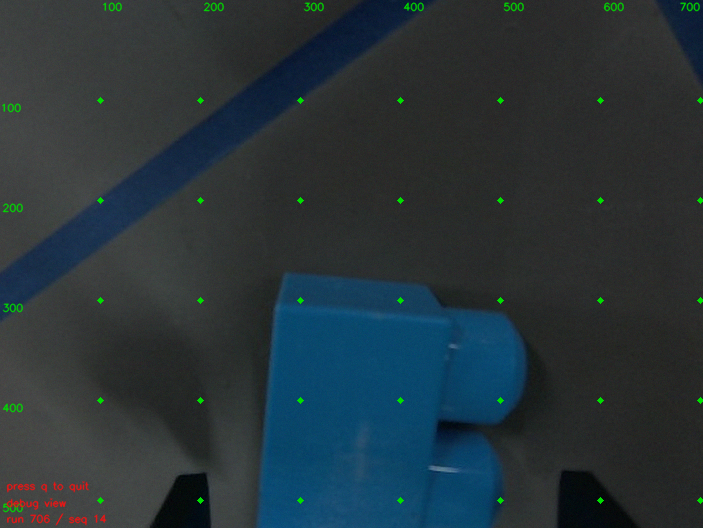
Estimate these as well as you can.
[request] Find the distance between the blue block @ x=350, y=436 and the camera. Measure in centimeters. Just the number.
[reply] 13.6
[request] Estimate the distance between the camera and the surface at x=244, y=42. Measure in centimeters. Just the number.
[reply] 13.9
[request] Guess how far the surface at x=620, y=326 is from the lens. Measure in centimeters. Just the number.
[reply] 15.8
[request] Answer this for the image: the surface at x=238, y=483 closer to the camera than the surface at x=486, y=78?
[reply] No.
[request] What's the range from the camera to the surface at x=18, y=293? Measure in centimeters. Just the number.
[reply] 15.5
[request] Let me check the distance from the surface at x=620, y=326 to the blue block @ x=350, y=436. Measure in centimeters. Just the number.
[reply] 7.7
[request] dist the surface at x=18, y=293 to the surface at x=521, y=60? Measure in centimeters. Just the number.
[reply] 13.7
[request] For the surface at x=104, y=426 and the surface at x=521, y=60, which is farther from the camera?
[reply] surface at x=104, y=426
